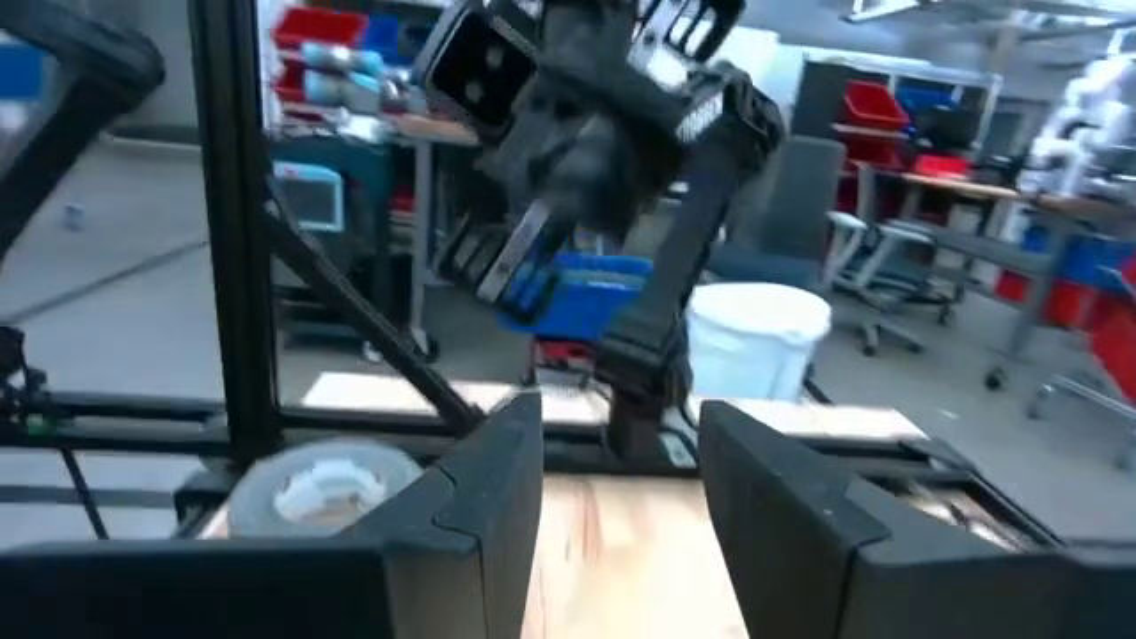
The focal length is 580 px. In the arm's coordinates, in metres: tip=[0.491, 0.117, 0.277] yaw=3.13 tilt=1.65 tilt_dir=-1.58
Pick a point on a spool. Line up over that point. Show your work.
Spool: at (306, 494)
Spot straight below the gripper: below the image
Offset right in the image ≈ -0.204 m
Offset up in the image ≈ 0.293 m
Image right, in the arm's axes = (cos(yaw), sin(yaw)) = (cos(3.13), sin(3.13)) = (-1.000, 0.012)
Image up, in the arm's axes = (-sin(yaw), cos(yaw)) = (-0.012, -1.000)
Move = offset right × image right + offset up × image up = -0.204 × (-1.000, 0.012) + 0.293 × (-0.012, -1.000) = (0.200, -0.295) m
Goal = tip + move = (0.491, 0.117) + (0.200, -0.295) = (0.691, -0.178) m
Length of the move = √(0.200² + (-0.295)²) = 0.356 m
Lined up before moving (within 0.02 m)? 0.356 ≥ 0.02, so no
